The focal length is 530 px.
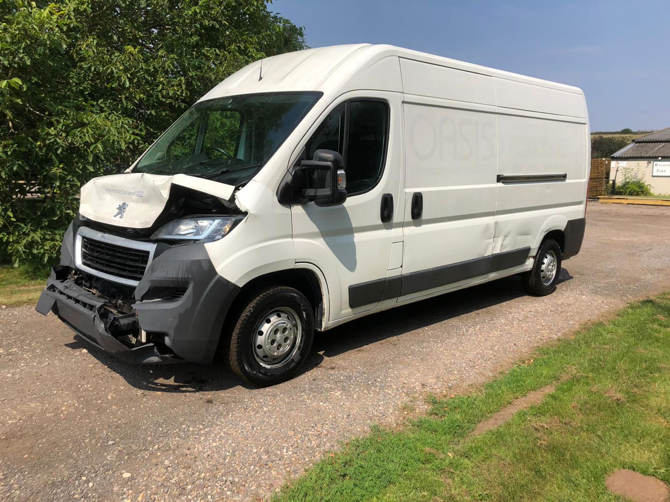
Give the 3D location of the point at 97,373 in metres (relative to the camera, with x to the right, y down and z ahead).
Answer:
(-1.99, 1.03, 4.42)

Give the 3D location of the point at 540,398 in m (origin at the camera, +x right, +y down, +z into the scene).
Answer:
(1.62, 1.16, 4.16)

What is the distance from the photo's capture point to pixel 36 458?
10.7 ft

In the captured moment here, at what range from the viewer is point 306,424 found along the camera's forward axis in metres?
3.72

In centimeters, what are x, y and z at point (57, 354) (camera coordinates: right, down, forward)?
(-251, 94, 479)

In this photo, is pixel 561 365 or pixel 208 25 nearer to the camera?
pixel 561 365

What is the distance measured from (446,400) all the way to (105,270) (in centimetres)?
288

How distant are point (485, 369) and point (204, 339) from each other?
2569 millimetres

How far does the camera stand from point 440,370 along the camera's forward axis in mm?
4742

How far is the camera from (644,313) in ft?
21.0

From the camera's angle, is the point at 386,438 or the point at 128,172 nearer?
the point at 386,438

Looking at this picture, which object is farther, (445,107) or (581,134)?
(581,134)

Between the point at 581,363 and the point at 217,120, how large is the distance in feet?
13.2

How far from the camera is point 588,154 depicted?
7.70m

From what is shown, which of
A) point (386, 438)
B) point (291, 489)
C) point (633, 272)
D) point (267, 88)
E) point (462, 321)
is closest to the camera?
point (291, 489)

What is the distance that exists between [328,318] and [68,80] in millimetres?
5516

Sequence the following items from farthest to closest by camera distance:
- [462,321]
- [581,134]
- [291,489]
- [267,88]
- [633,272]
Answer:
[633,272], [581,134], [462,321], [267,88], [291,489]

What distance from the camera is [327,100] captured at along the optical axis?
14.1 ft

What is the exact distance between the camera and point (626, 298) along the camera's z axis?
7.28 meters

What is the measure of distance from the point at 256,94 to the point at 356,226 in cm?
152

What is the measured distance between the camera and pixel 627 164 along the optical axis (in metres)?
37.9

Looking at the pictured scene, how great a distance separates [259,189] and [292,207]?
34cm

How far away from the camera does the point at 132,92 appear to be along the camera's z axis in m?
7.78
